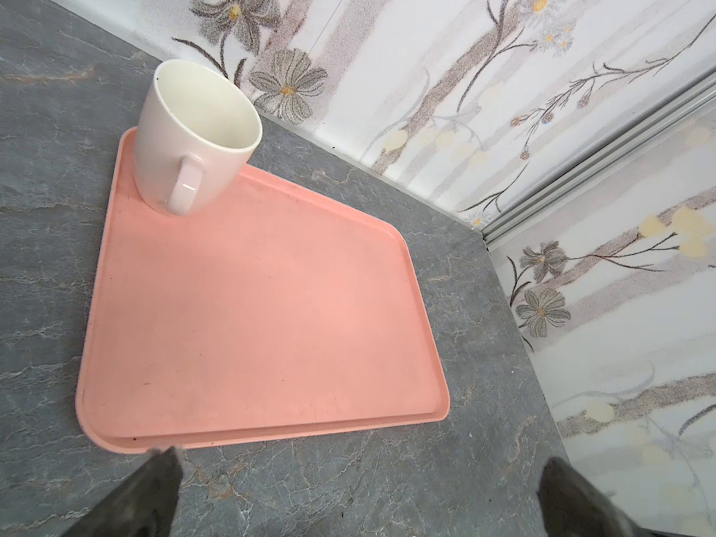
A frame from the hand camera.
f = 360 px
<question>Need the left-right offset of the salmon-pink rectangular tray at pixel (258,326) wrt the fingertips. Answer in inches.</question>
<answer>left 3.5 inches</answer>
<question>If the gripper moves 3.7 inches in the direction it points, is it still short of the salmon-pink rectangular tray, or not?</question>
<answer>yes</answer>
